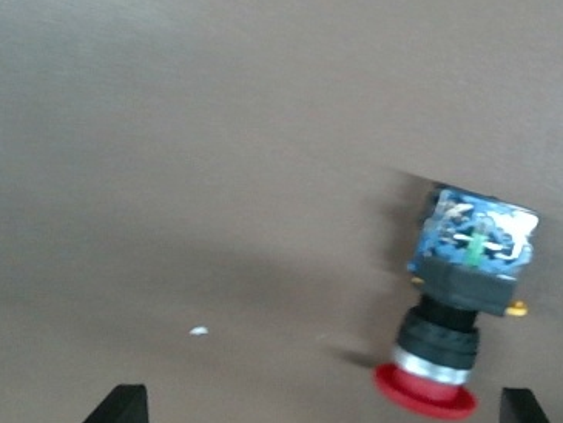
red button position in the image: [458, 286]
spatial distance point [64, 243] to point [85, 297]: 2.2 centimeters
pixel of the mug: Not in this picture
